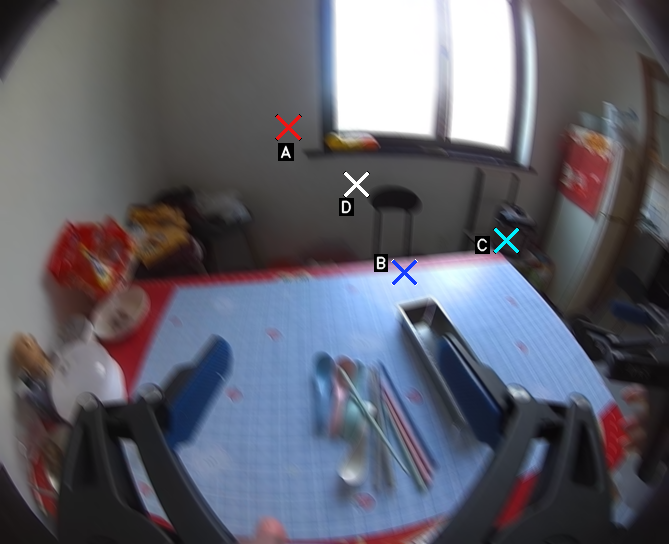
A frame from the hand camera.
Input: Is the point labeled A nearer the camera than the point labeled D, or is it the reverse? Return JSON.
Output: {"answer": "point labeled A"}
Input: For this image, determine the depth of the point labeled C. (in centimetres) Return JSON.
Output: {"answer_cm": 127}
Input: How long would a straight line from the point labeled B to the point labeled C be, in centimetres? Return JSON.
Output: {"answer_cm": 101}
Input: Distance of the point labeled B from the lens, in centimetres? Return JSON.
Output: {"answer_cm": 70}
